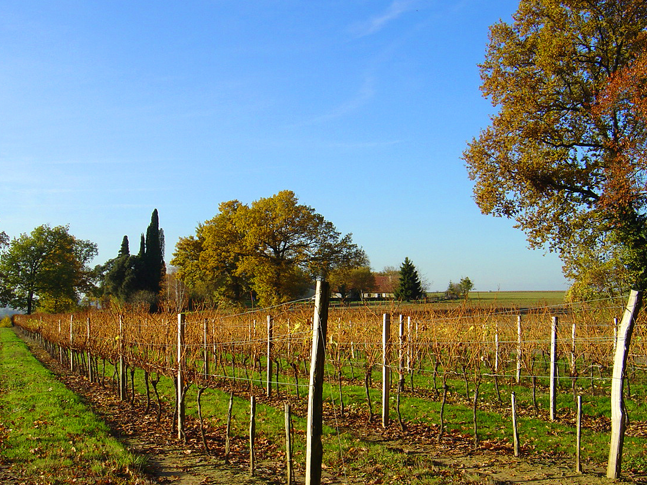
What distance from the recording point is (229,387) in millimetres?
13785

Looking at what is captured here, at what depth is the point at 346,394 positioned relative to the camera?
1252 cm

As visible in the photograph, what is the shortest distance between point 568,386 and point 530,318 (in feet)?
6.55

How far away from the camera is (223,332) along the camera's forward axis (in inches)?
704

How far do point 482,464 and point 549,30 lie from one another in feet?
52.3

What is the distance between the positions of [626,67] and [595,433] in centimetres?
1235

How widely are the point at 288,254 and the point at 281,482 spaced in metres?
36.0

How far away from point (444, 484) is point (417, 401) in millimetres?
5369

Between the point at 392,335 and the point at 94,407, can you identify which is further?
the point at 392,335

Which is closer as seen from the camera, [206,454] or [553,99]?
[206,454]

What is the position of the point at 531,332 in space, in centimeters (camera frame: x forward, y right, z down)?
(1292, 494, 214)

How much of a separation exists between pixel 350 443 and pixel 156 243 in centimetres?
5138

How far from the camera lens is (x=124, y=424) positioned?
9874 mm

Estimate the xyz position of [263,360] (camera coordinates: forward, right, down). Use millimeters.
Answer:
(17801, -2003, 3928)

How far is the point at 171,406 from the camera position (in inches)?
441

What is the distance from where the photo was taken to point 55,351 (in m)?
24.9

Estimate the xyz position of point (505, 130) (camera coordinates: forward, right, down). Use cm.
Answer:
(1882, 626, -388)

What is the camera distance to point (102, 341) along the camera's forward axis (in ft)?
47.9

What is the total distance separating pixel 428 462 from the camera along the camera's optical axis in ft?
23.1

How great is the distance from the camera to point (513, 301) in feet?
61.3

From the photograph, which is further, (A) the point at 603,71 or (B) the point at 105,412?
(A) the point at 603,71

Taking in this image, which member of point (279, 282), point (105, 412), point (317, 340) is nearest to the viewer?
point (317, 340)

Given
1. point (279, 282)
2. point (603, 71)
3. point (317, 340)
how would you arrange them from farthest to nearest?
1. point (279, 282)
2. point (603, 71)
3. point (317, 340)
